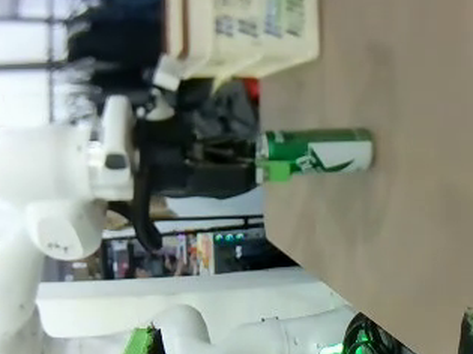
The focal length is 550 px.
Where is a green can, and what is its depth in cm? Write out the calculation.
Pixel: (311, 150)
Edge pixels: (314, 131), (316, 173)
Size in the image = √((316 - 314)² + (173 - 131)²) = 42 px
True size ≈ 4.9 cm
Depth = focal length × true size / size in the image = 550 × 4.9 / 42 = 64.2 cm
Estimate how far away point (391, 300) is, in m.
0.61
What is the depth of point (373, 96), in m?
0.65
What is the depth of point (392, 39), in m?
0.59
